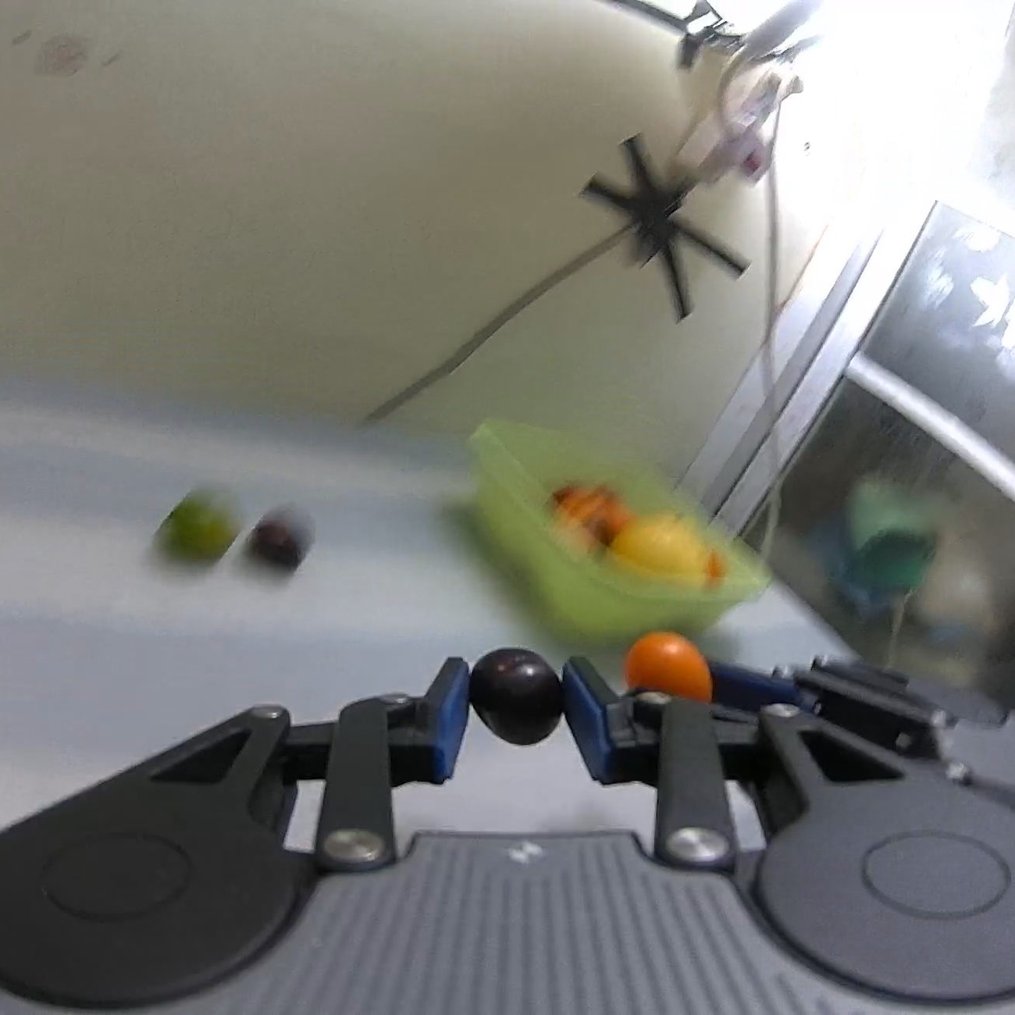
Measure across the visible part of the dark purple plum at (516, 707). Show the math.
True size ≈ 2.6 cm
Edges: (516, 648), (516, 744)
Apparent size = 744 - 648 = 96 px
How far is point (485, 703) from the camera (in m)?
0.146
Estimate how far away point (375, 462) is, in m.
0.401
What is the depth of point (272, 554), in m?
0.240
